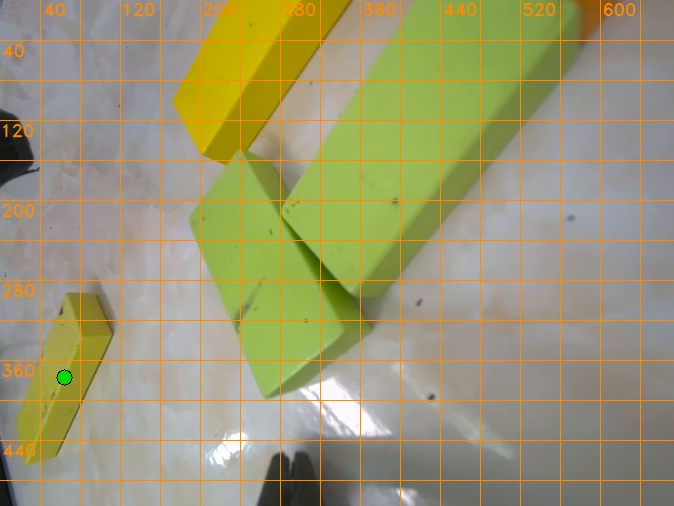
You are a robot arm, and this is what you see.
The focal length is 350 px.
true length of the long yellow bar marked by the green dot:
9.4 cm
